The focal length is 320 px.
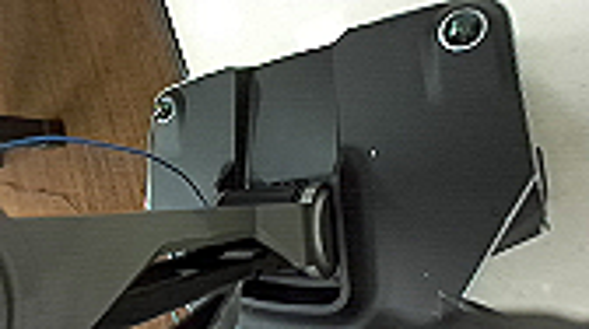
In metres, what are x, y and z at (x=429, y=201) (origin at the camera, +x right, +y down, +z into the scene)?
(0.169, 0.046, 0.395)

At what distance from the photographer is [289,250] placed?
0.33 metres

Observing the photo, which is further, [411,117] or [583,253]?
[583,253]

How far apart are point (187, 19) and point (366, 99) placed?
81.3 centimetres

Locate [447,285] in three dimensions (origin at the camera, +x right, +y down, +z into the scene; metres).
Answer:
(0.181, 0.143, 0.374)

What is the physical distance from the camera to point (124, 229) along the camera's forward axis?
18.8cm

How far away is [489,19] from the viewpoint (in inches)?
15.02

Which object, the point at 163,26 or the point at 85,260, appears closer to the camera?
the point at 85,260

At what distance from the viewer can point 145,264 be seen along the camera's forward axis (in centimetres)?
19.3

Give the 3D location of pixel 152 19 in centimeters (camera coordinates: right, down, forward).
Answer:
(-46.9, -48.5, 105.2)

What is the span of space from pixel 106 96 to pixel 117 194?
36.3 cm

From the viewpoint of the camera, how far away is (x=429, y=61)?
0.42 metres

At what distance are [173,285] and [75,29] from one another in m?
1.43

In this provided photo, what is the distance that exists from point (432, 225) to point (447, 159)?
8.5cm

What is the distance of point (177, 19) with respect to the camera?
3.404ft

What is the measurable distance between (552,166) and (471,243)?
0.34 meters

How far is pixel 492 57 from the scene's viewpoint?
381 mm

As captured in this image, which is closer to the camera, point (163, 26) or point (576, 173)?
point (576, 173)

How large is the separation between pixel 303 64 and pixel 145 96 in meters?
0.71

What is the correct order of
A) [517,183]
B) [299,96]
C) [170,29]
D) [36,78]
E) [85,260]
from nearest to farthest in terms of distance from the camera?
[85,260] → [517,183] → [299,96] → [170,29] → [36,78]

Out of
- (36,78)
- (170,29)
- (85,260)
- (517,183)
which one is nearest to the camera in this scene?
(85,260)

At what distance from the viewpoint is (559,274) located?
571 millimetres

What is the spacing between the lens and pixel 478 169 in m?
0.38
